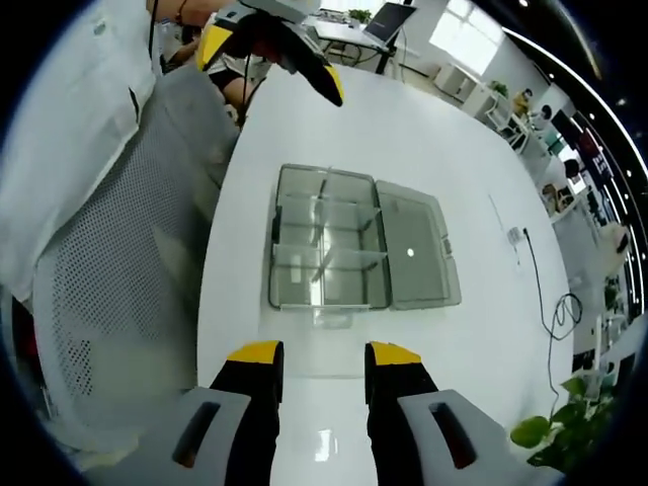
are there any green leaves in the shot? yes, at the bottom right
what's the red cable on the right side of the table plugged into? the cable is black, not red
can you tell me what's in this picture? a wide-angle view of an office shows an open, clear divided box on a white table, with yellow-tipped gripper jaws in front and another gripper at the top left.
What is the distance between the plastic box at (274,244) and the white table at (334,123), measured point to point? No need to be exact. Approx. 31 cm.
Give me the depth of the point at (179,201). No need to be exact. Approx. 21 cm.
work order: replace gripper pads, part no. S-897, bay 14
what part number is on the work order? the part number is S-897.
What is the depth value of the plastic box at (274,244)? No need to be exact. Approx. 20 cm.
